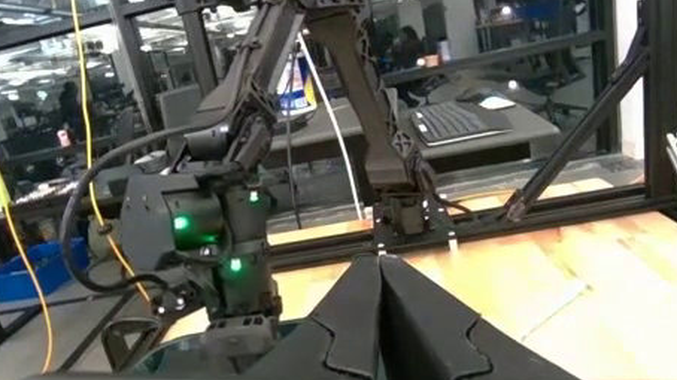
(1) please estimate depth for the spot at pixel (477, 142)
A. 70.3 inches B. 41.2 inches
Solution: B. 41.2 inches
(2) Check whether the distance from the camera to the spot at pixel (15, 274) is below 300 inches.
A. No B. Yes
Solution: B. Yes
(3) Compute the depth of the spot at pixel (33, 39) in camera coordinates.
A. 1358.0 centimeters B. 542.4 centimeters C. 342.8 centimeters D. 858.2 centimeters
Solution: C. 342.8 centimeters
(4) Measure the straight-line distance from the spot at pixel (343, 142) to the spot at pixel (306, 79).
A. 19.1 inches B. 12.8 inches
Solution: A. 19.1 inches
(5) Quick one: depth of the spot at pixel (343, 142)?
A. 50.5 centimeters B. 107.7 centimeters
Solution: B. 107.7 centimeters
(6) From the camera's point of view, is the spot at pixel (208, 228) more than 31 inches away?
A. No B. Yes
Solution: A. No
